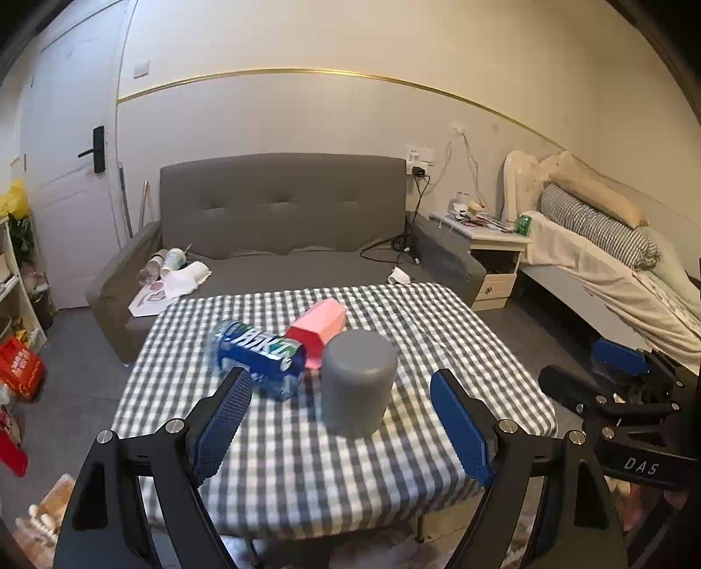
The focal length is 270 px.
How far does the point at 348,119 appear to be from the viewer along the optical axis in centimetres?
107.1

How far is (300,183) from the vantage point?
1.097 metres

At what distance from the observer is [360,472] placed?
0.225m

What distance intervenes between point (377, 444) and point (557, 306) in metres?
2.027

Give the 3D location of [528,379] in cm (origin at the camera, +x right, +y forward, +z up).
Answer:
(28.9, 32.8, -12.2)

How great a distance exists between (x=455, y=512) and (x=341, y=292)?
712mm

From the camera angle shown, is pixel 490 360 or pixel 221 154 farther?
pixel 221 154

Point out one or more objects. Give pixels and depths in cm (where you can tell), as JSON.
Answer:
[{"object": "grey cup", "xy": [359, 383], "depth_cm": 21.4}, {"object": "grey sofa", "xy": [280, 228], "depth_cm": 114.5}, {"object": "bed", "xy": [614, 262]}, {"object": "cluttered nightstand", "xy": [495, 244], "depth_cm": 115.7}, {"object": "tabletop", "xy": [394, 464], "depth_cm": 23.2}, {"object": "checked-cloth table", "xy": [350, 459], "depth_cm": 23.8}]

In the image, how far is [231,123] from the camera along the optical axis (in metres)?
0.962

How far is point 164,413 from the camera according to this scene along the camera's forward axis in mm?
253

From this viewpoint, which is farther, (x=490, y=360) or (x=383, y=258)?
(x=383, y=258)

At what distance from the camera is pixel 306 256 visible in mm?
1153

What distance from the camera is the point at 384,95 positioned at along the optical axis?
1027 mm

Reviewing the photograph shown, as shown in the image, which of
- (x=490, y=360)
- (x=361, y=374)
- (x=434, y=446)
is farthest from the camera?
(x=490, y=360)

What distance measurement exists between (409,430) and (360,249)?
3.470 ft

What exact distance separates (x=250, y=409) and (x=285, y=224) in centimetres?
99.0

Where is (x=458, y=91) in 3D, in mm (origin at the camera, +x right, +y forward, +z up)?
(642, 1041, 1144)

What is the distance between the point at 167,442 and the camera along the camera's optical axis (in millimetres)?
63
